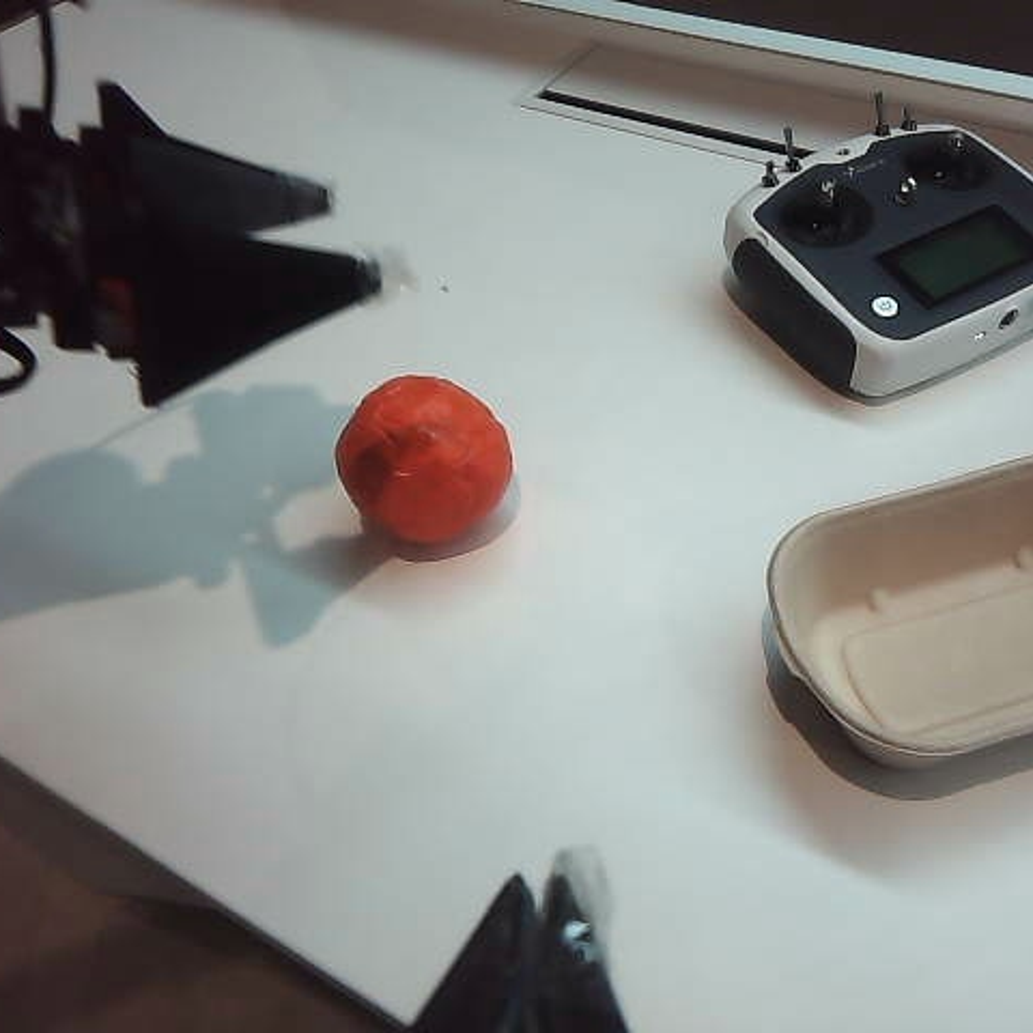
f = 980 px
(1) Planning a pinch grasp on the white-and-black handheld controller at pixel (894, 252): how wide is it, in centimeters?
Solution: approx. 16.7 cm
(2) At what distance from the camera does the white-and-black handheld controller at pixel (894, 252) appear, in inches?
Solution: approx. 20.2 in
